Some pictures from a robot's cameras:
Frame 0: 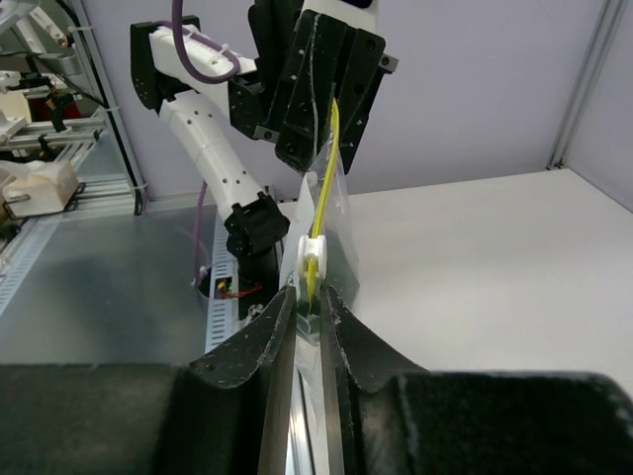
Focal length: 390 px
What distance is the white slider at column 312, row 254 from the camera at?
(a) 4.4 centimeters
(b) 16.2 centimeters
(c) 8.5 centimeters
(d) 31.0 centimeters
b
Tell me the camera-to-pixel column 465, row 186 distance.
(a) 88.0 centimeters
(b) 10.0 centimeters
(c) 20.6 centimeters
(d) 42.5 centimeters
a
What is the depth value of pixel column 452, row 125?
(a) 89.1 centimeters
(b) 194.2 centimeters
a
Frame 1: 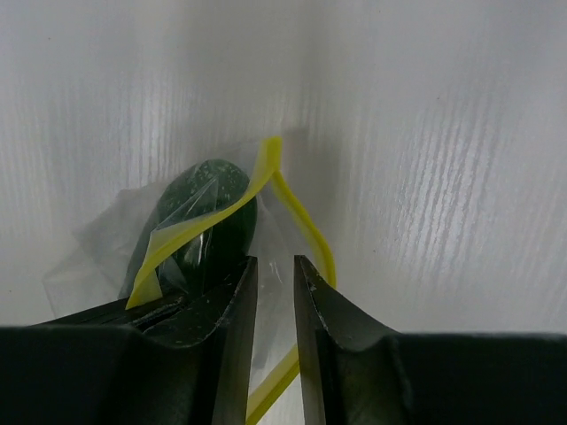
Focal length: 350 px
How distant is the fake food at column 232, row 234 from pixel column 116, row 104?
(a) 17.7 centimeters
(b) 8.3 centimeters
b
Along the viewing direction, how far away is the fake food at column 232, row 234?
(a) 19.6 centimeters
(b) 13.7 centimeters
b
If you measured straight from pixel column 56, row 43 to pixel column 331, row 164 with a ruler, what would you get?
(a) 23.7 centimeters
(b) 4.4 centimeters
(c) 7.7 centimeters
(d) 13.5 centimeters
d
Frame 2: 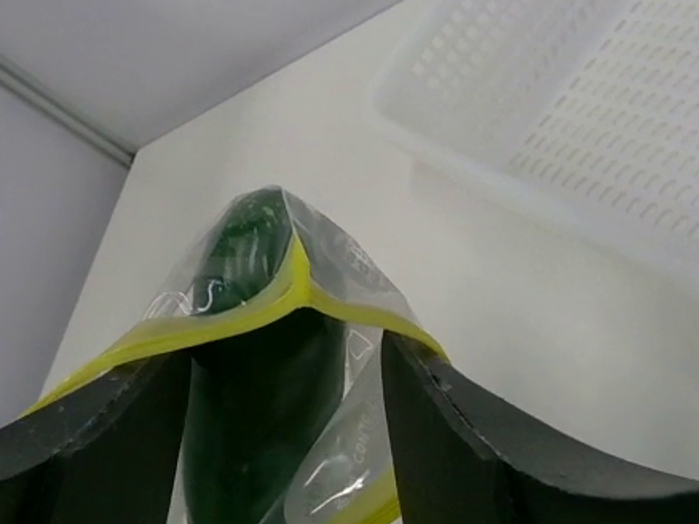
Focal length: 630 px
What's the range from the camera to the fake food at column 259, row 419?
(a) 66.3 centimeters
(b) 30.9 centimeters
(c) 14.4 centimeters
c
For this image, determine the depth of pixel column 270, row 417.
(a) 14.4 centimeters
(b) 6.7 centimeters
a
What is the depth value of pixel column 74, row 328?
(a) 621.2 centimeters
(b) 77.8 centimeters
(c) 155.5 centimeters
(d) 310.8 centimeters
b
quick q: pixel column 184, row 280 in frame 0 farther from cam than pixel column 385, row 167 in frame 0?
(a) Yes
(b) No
b
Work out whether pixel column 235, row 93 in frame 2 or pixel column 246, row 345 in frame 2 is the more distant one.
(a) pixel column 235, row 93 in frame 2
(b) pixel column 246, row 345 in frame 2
a
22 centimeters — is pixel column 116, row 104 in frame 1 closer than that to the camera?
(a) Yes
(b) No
a
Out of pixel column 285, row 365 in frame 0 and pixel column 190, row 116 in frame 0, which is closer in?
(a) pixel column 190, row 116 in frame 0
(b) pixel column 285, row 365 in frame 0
b
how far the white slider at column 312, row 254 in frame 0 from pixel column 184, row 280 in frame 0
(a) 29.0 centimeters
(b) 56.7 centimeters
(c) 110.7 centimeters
b
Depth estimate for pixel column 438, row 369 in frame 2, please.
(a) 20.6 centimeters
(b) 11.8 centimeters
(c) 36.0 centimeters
b
